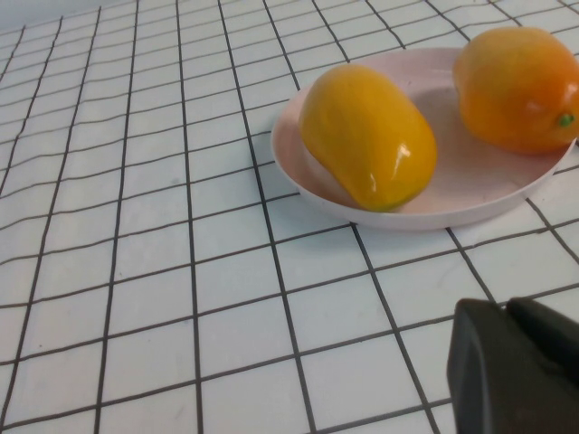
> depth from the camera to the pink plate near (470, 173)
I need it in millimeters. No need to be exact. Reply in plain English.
Along the camera's viewing axis, the pink plate near (470, 173) is 323mm out.
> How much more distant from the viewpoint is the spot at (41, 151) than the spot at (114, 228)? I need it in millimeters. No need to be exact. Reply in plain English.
The spot at (41, 151) is more remote from the camera than the spot at (114, 228) by 91mm.
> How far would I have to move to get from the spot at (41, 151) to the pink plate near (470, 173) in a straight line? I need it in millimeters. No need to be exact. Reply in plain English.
The pink plate near (470, 173) lies at a distance from the spot at (41, 151) of about 330mm.
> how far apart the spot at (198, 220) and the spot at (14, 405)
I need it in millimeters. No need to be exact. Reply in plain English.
The straight-line distance between the spot at (198, 220) and the spot at (14, 405) is 141mm.
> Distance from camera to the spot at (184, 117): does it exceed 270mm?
yep
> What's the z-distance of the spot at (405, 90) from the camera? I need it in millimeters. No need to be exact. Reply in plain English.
The image puts the spot at (405, 90) at a depth of 401mm.
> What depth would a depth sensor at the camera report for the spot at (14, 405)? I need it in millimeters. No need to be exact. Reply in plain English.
Looking through the camera, the spot at (14, 405) is about 266mm away.
